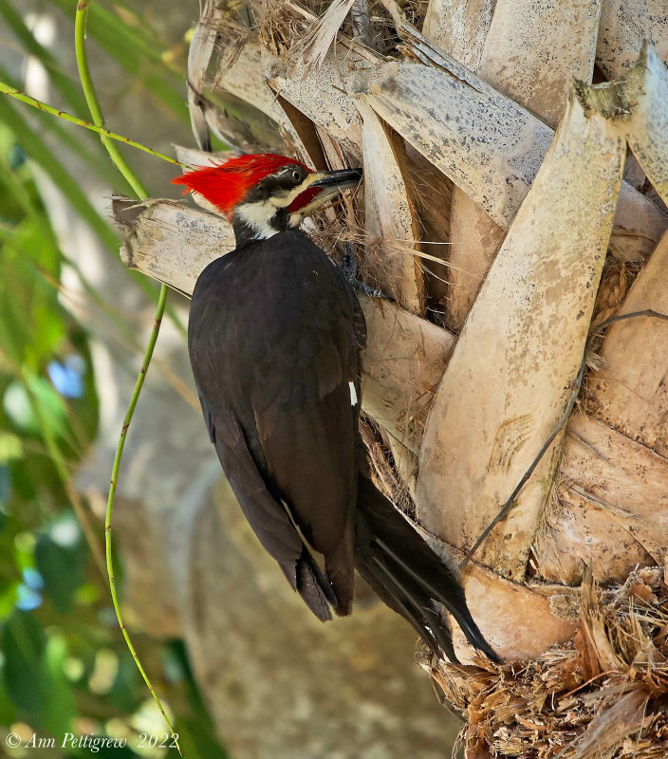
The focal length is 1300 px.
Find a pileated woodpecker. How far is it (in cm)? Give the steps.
Location: (302, 401)
Opposite edges: (226, 162), (435, 652)
Span in the image = sqrt((435 - 226)**2 + (652 - 162)**2) = 533 px
Actual span ~ 41.0 cm
Distance = focal length * actual span / span in the image = 1300 * 41.0 / 533 = 100.0 cm
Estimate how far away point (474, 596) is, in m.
0.881
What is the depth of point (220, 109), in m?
1.142
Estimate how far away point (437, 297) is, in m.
0.927
